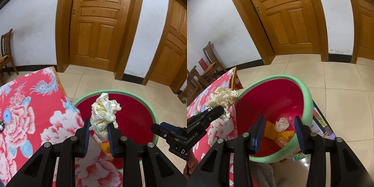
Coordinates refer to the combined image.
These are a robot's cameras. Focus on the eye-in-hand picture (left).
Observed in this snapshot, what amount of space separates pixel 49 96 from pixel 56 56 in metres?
1.120

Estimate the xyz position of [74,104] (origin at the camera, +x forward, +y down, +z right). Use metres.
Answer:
(0.240, 0.031, -0.052)

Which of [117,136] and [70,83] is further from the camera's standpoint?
[70,83]

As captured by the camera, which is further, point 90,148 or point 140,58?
point 140,58

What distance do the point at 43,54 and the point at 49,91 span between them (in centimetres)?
125.1

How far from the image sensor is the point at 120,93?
11.05 inches

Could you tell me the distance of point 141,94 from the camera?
110.6 cm

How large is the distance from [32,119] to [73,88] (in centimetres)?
92.9

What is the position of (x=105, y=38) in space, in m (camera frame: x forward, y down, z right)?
(1.096, -0.795, 0.160)

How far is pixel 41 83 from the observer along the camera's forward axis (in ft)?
0.813

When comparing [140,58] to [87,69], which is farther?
[87,69]

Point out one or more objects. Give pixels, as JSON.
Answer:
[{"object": "small green-and-black toy", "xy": [0, 125]}]

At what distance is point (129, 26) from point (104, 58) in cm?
65.0

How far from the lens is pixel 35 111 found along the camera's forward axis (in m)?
0.174

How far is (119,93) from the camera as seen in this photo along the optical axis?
0.282m

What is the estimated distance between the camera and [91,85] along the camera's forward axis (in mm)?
1131

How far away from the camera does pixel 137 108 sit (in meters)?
0.258

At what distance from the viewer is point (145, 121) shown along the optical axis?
8.85 inches
